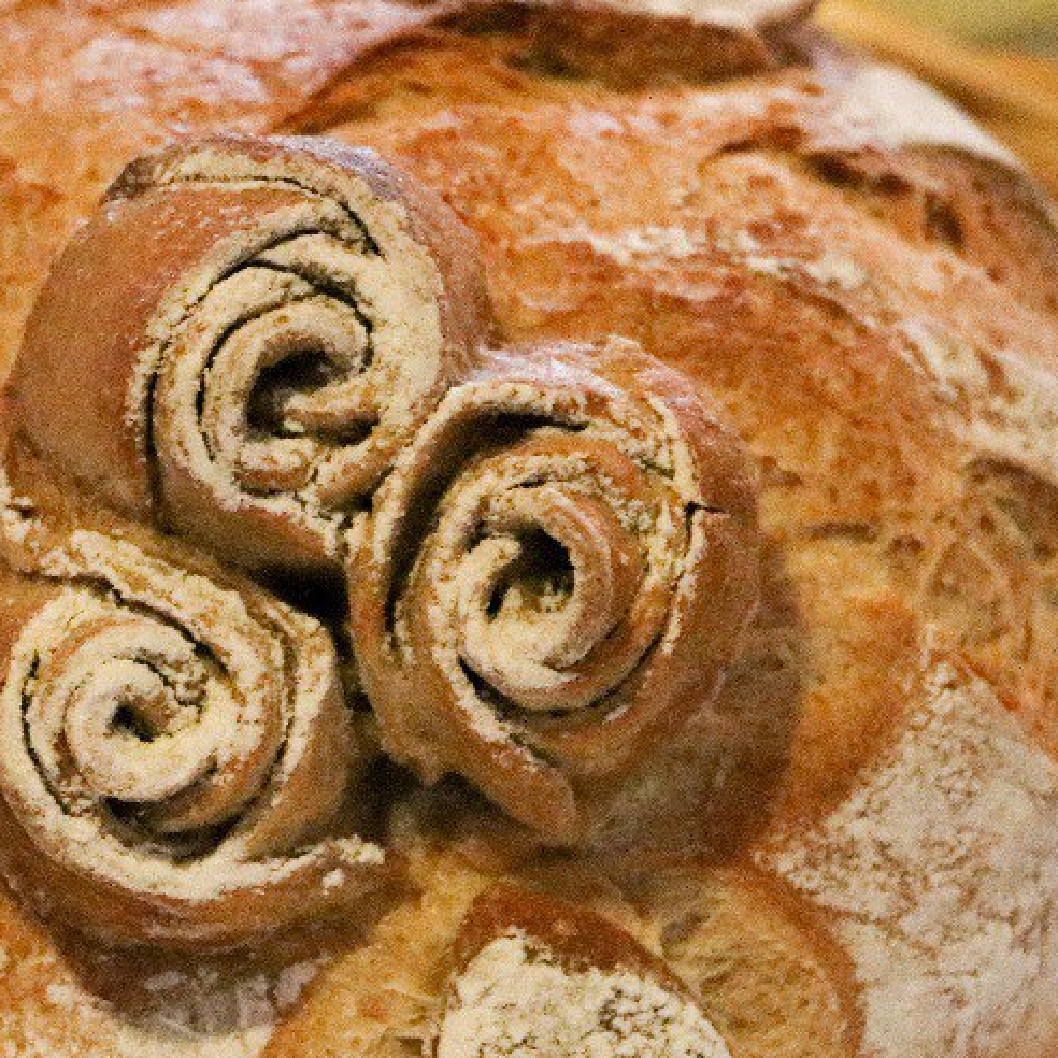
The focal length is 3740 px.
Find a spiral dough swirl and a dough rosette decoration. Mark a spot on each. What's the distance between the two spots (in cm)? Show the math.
Spiral dough swirl: pixel (551, 573), depth ≈ 47.8 cm
Dough rosette decoration: pixel (312, 469), depth ≈ 48.2 cm
Gap in the image plane ≈ 3.4 cm
Depth gap = 48.2 − 47.8 = 0.4 cm
Total distance = √(gap in the image plane² + depth gap²) = √(3.4² + 0.4²) = 3.4 cm
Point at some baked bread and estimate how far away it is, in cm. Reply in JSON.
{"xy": [312, 637], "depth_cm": 49.2}
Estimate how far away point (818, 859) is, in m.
0.523
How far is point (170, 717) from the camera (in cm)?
48.3
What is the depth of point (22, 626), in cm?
49.1
